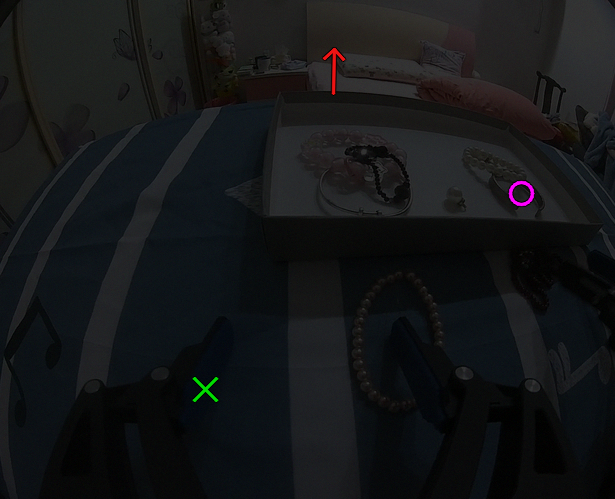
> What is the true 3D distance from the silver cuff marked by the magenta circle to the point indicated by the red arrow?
about 79.9 in
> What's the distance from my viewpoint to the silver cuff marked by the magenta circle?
about 7.7 in
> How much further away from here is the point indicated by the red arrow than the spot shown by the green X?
about 58.5 in
